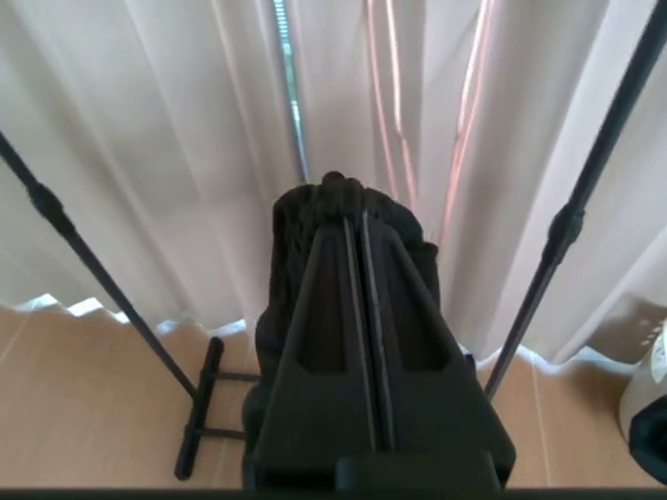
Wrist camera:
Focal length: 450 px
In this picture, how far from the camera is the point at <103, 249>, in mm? 1166 millimeters
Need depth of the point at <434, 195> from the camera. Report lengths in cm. 82.8 centimeters
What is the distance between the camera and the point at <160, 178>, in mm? 892 millimeters
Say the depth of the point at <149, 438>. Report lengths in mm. 1245 millimeters
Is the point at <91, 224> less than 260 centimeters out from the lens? yes
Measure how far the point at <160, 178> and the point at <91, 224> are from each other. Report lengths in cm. 32.1 centimeters
